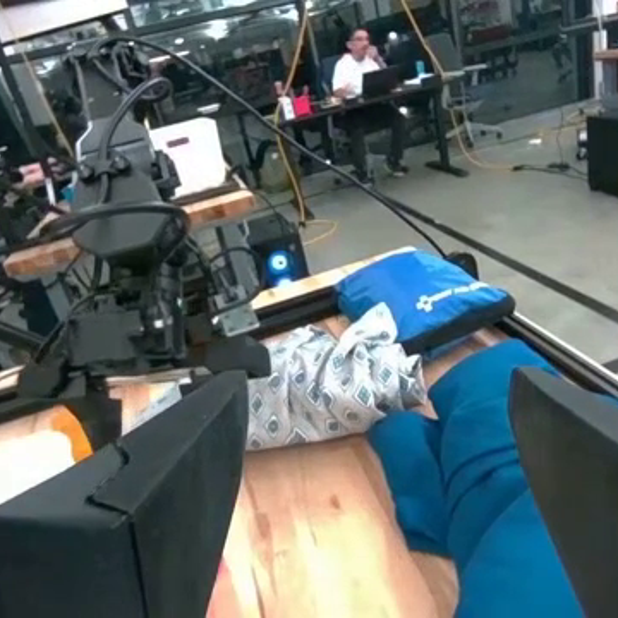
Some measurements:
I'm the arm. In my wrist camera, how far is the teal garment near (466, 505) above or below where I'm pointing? down 217 millimetres
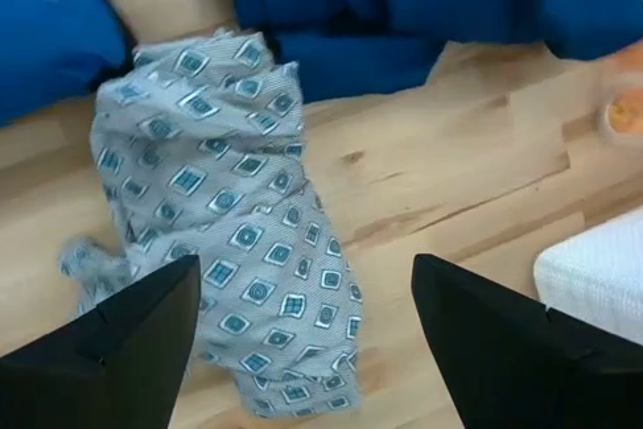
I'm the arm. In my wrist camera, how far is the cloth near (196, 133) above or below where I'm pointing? up 2 millimetres
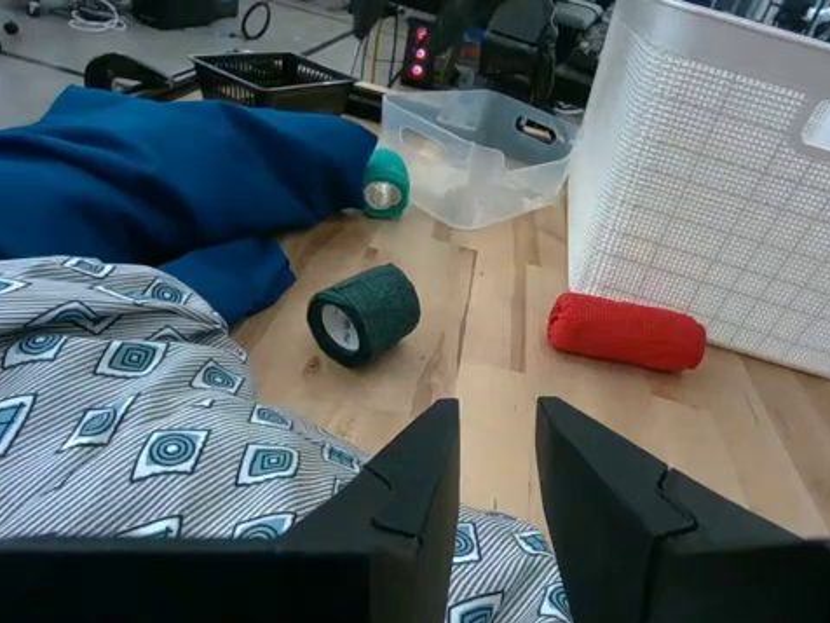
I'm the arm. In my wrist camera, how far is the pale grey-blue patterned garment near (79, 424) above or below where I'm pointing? down 29 millimetres
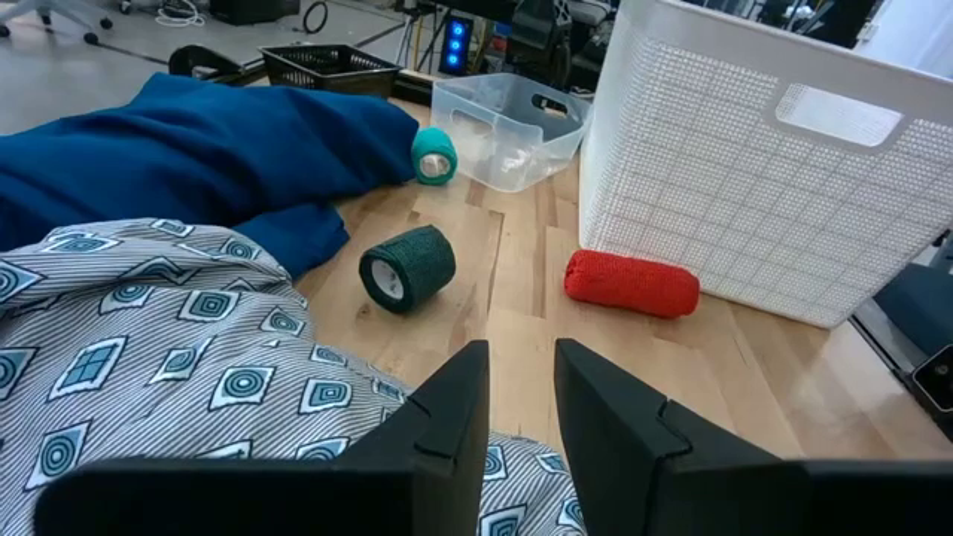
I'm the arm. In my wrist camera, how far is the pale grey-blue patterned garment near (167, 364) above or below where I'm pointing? down 29 millimetres
